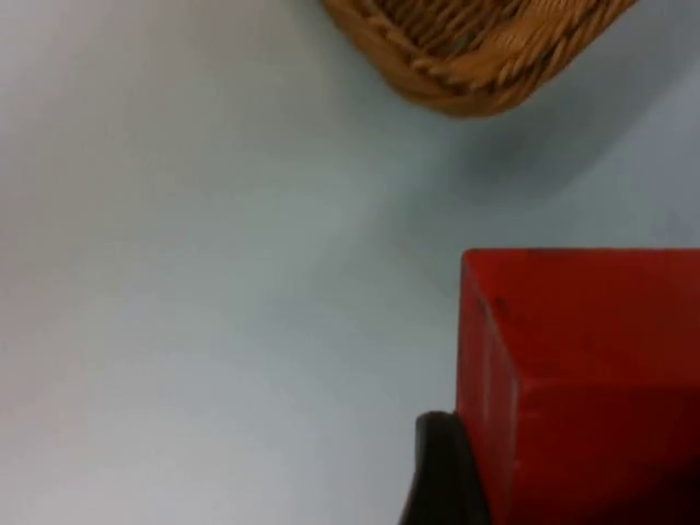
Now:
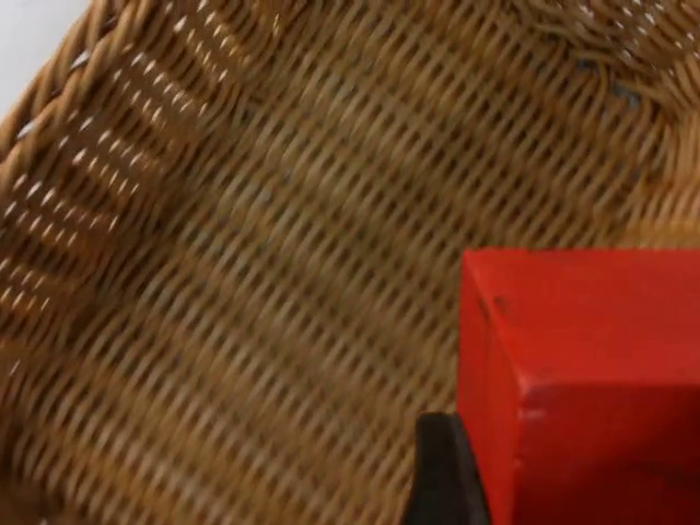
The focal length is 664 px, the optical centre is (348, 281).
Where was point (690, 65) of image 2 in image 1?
out of view
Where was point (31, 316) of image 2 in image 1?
out of view
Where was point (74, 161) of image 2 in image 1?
out of view
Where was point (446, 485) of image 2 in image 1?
on the gripper
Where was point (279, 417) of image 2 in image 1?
out of view
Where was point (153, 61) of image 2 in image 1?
out of view
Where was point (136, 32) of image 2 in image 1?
out of view
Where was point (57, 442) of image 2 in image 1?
out of view
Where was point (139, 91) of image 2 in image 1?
out of view
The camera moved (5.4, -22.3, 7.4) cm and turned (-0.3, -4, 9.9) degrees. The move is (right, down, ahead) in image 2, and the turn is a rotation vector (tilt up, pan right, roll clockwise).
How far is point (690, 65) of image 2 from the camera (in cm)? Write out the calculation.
Same point in image 1: out of view, so can't triangulate
Depth ≈ 21.6 cm
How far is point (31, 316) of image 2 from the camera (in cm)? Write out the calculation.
Same point in image 1: out of view, so can't triangulate
Depth ≈ 21.4 cm
